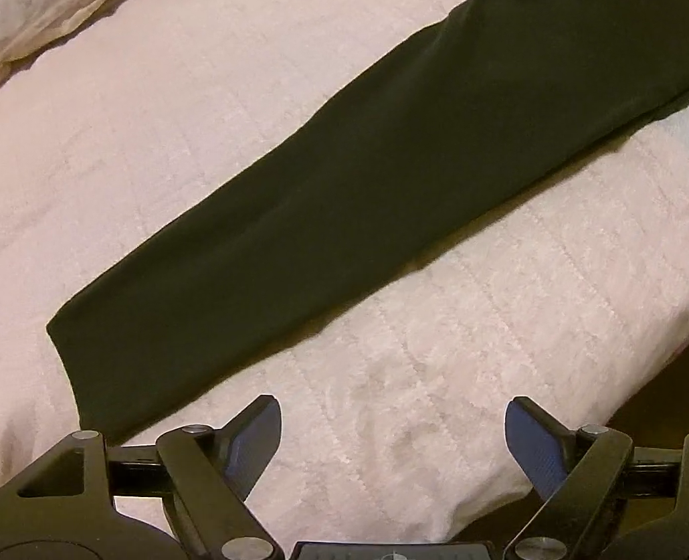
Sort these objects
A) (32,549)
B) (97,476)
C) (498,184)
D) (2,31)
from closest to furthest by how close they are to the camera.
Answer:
(32,549)
(97,476)
(498,184)
(2,31)

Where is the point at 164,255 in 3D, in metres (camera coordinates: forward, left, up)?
(0.391, 0.147, 0.021)

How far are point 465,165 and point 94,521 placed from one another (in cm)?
34.0

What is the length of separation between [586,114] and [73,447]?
39.8cm

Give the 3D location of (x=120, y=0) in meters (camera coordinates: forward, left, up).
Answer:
(0.654, 0.366, 0.444)

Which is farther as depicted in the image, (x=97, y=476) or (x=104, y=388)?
(x=104, y=388)

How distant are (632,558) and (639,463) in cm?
3.2

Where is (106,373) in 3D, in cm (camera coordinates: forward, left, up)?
(36.8, 19.3, -7.3)

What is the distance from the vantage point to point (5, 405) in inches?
15.34

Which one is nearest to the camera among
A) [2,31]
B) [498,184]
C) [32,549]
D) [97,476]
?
[32,549]

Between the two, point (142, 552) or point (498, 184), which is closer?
point (142, 552)

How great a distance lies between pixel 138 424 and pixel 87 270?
6.62 inches

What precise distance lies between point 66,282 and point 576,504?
478mm

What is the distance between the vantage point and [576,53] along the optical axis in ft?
1.22

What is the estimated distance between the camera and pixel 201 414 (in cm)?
34.1

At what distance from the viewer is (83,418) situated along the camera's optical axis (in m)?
0.36

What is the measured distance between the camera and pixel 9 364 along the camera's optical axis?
0.41m

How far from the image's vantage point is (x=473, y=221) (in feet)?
1.14

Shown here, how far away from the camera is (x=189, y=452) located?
3.34 inches

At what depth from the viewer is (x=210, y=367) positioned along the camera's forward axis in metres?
0.35

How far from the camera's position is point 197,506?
69 millimetres

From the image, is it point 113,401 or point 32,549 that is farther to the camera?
point 113,401

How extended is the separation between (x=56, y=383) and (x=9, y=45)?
0.59 meters
